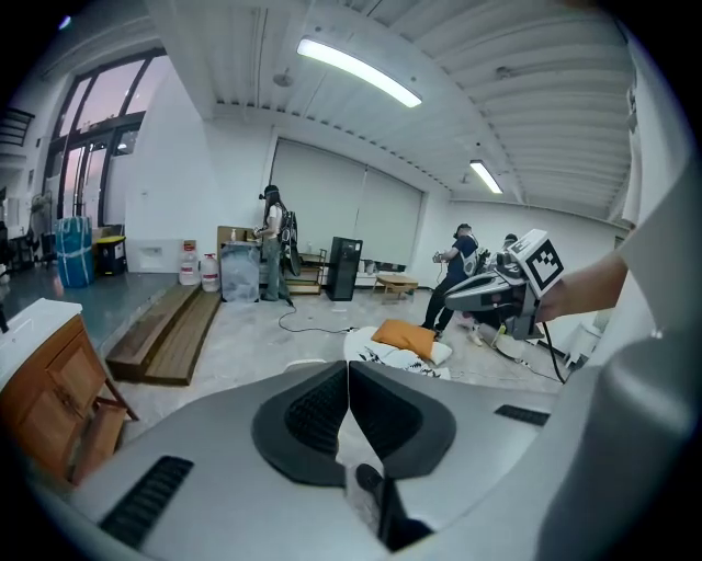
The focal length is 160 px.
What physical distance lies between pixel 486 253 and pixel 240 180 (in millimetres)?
3456

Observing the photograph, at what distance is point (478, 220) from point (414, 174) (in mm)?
2014

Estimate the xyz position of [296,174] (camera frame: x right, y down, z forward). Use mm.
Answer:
(-853, -1808, 2444)

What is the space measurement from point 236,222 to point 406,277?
336.6cm

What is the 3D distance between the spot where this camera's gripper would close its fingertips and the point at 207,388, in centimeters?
140.1

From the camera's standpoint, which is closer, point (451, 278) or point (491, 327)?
point (451, 278)

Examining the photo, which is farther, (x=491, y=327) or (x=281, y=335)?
(x=491, y=327)

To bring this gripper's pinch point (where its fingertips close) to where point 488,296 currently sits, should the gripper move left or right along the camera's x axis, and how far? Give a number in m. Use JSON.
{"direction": "right", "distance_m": 0.215}

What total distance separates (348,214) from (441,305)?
7.544 ft

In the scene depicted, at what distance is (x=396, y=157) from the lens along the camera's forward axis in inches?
114.09

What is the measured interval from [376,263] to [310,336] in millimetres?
2570

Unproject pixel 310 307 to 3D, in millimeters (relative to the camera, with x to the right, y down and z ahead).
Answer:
(-534, 375, 2379)

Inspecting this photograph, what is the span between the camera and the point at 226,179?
1884 mm

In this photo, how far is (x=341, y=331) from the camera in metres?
1.936

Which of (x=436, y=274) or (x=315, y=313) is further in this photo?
(x=436, y=274)

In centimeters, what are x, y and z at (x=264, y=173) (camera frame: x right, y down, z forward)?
(-126.4, -166.3, 212.3)

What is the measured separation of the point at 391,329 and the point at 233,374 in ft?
4.601

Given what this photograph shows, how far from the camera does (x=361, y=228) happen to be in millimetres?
3298

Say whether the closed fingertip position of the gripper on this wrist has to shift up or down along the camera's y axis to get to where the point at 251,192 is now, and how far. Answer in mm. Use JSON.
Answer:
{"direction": "up", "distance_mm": 1410}

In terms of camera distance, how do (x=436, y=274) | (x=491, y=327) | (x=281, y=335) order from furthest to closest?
(x=436, y=274)
(x=491, y=327)
(x=281, y=335)

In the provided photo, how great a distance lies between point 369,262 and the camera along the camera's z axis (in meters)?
3.517

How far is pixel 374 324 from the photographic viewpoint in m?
2.241

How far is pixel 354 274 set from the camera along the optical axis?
2.755 m

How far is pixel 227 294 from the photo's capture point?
1.946 m

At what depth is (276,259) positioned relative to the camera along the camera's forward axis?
213.3 centimetres

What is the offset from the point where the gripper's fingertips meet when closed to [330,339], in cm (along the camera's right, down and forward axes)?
(-19.1, 57.5, 164.1)

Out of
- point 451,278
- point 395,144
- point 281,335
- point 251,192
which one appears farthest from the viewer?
point 395,144
